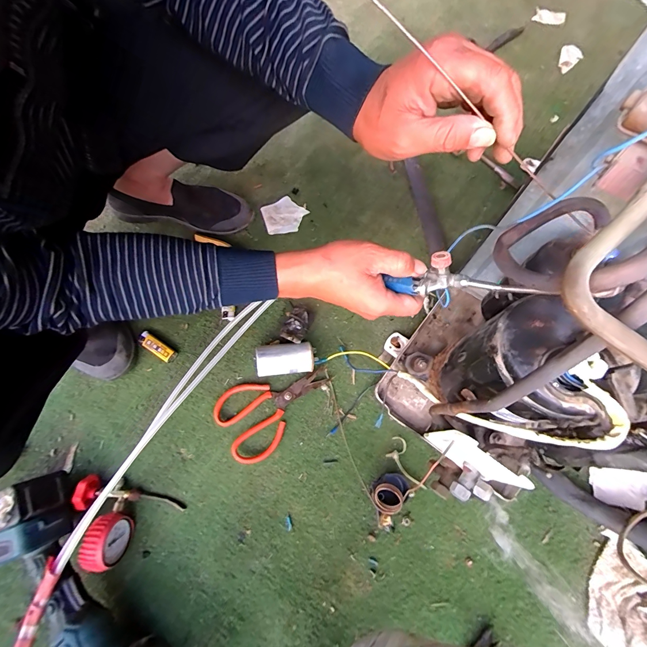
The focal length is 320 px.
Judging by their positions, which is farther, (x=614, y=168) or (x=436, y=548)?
(x=436, y=548)

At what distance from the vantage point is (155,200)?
608 millimetres

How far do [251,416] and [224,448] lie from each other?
64mm

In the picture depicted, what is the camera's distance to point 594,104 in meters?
0.281

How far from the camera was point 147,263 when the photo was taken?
321 millimetres

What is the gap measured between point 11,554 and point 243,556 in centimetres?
29.2

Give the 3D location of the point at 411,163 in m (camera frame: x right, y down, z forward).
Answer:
(0.186, -0.340, 0.686)

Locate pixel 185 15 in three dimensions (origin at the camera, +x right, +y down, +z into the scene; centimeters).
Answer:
(-12.7, -28.4, 29.9)

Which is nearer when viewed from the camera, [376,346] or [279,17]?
[279,17]

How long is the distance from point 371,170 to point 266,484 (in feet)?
2.215

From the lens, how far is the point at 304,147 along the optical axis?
763mm

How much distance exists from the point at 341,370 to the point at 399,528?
0.256m

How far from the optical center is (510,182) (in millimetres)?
668

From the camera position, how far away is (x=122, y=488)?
1.615 feet

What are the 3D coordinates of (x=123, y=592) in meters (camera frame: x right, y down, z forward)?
(-0.288, 0.387, 0.466)

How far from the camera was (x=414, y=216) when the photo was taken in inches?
26.80

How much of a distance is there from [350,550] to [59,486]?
1.425ft

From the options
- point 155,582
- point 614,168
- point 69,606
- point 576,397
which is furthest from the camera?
point 155,582

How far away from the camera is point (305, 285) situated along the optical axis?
0.350 m

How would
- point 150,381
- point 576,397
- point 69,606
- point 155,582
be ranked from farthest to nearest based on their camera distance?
point 150,381
point 155,582
point 69,606
point 576,397

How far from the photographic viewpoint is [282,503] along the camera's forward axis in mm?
500

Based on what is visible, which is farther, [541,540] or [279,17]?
[541,540]

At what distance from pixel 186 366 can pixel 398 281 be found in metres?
0.398
